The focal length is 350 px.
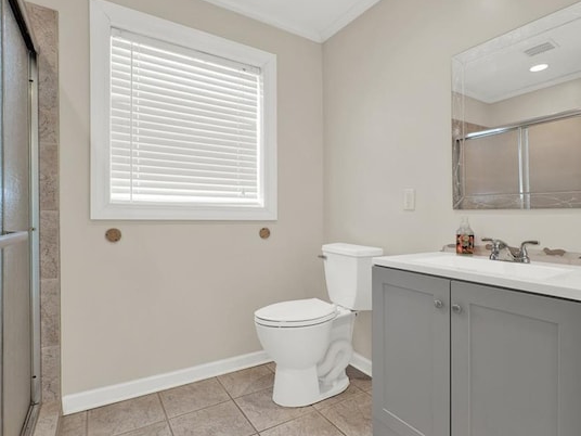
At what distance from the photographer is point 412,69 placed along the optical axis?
1.93m

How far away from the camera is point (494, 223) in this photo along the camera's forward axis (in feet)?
5.07

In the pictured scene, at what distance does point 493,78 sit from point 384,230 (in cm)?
98

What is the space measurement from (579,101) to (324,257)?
1485 millimetres

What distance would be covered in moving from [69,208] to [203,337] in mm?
1069

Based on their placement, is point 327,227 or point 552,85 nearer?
point 552,85

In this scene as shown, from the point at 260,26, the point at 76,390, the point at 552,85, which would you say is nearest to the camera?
the point at 552,85

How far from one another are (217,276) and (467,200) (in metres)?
1.56

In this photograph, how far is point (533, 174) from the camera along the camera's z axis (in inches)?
55.2

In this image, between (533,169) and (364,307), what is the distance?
112cm

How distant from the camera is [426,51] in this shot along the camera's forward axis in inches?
73.0

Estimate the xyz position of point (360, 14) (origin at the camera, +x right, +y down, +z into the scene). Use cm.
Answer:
(47, -135, 230)

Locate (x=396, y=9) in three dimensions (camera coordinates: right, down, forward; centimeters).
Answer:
(63, -124, 204)

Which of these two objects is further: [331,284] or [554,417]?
[331,284]

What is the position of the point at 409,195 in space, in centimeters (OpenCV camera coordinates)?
(67, -13, 195)

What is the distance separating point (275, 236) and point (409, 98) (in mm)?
1259

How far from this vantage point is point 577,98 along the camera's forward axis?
4.14ft

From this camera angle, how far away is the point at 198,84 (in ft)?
7.48

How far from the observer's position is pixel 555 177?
4.36 ft

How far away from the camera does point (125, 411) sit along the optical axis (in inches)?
75.3

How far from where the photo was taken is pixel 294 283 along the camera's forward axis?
2598mm

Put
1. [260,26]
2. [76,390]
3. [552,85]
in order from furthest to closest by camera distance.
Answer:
[260,26] → [76,390] → [552,85]

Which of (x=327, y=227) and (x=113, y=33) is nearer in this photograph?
(x=113, y=33)
